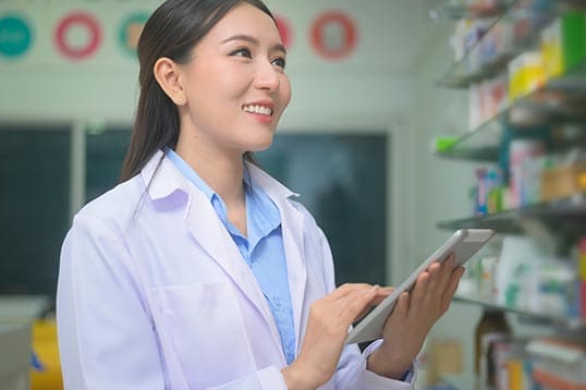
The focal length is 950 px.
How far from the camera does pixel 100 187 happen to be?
22.9 feet

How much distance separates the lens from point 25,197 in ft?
23.0

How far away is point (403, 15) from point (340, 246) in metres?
1.79

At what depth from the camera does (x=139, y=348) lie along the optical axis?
61.1 inches

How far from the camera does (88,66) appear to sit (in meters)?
7.02

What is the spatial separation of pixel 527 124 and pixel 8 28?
233 inches

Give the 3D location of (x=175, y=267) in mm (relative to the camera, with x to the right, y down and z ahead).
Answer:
(-205, 126, 1656)

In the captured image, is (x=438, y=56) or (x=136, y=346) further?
(x=438, y=56)

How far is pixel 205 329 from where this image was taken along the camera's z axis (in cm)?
161

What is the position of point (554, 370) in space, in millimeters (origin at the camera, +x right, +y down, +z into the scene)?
(425, 285, 1543)

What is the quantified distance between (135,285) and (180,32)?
19.1 inches

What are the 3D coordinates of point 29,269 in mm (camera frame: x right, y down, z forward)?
(-1949, 553, 7017)

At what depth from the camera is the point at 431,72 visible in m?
5.97

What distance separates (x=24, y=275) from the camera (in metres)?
7.02

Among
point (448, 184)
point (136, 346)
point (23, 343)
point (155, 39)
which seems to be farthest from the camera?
point (448, 184)

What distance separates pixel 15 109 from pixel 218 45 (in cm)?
562

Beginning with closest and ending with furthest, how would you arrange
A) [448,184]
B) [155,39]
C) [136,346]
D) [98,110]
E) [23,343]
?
1. [136,346]
2. [155,39]
3. [23,343]
4. [448,184]
5. [98,110]

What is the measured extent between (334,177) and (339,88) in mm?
662

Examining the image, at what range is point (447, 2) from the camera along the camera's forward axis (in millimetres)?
2435

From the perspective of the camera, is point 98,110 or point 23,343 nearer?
point 23,343

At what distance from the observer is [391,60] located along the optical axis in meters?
7.09

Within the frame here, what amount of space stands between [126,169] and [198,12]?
13.6 inches

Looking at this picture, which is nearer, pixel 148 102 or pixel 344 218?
pixel 148 102
